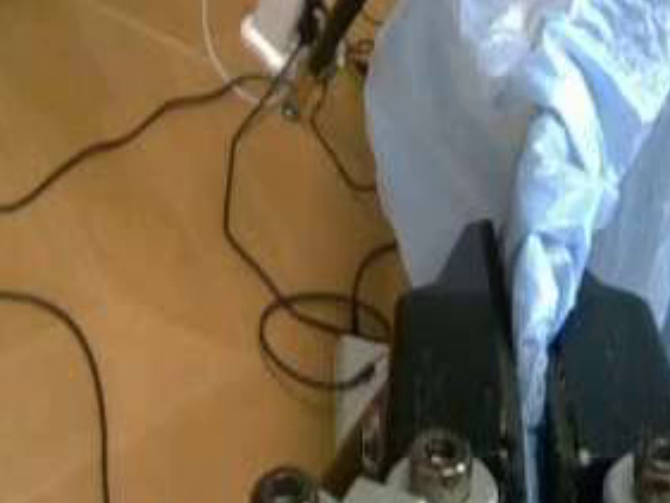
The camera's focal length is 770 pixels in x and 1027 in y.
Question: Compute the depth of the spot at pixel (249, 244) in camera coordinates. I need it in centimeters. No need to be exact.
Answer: 118

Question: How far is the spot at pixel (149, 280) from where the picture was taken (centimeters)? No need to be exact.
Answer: 109

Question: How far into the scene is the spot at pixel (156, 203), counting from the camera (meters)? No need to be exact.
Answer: 1.15

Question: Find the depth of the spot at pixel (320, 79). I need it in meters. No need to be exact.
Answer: 1.37

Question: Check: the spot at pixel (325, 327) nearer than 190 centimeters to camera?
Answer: yep

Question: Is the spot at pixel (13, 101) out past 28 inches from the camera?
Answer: yep

